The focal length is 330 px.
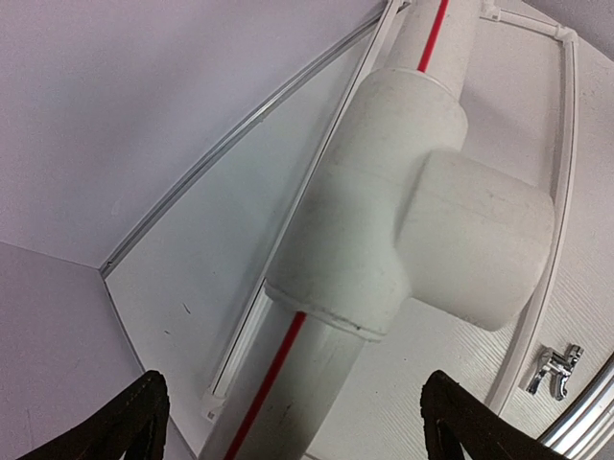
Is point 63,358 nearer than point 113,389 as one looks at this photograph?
Yes

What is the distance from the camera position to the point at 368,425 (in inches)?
15.23

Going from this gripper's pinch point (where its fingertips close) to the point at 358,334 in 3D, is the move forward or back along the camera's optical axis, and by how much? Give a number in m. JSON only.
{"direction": "back", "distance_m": 0.025}

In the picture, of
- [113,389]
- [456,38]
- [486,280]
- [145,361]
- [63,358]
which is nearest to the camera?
[486,280]

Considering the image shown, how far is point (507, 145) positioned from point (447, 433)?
491 mm

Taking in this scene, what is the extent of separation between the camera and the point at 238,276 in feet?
1.69

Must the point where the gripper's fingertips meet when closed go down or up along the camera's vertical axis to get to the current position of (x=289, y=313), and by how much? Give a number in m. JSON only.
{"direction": "up", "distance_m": 0.032}

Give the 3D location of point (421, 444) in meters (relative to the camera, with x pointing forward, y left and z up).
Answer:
(0.355, -0.168, -0.301)

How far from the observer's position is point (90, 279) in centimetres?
60.1

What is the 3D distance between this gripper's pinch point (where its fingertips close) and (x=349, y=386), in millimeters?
370

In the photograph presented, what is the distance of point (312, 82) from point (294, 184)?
0.705ft

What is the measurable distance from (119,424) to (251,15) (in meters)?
0.56

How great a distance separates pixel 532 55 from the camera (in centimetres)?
45.3

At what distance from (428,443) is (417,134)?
0.09m

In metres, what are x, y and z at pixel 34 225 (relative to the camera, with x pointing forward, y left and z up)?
(0.463, 0.484, -0.003)

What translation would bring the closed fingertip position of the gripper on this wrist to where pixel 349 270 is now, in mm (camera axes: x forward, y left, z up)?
(-26, -10, 42)

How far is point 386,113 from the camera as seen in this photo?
0.07 metres

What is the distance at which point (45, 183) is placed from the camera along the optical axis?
0.43 metres

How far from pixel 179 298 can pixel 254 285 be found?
0.494 feet

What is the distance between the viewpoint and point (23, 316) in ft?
1.25

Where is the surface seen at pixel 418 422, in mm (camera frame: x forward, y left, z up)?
(367, -162, -268)

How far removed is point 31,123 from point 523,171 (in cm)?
73.8

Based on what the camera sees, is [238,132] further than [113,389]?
Yes

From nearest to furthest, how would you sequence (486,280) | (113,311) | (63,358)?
(486,280) → (63,358) → (113,311)

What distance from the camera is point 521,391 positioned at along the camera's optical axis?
0.33 m

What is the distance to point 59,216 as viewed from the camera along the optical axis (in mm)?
491

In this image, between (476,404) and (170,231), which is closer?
(476,404)
